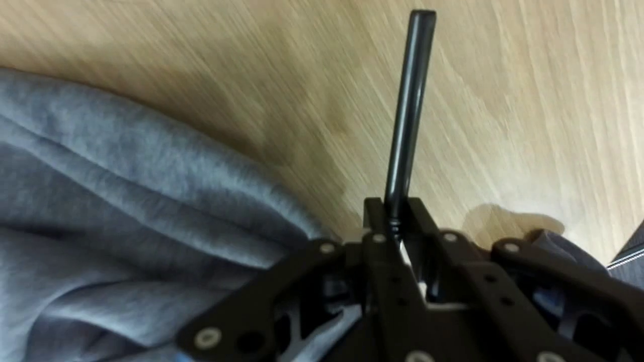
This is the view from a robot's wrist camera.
### hey which is further back, the surface at 258,34 or the pen @ 412,105
the surface at 258,34

### Depth estimate for the surface at 401,206, please.
16.4 centimeters

### What is the true 3D distance from the pen @ 412,105 to the surface at 444,42?
6.6 centimeters

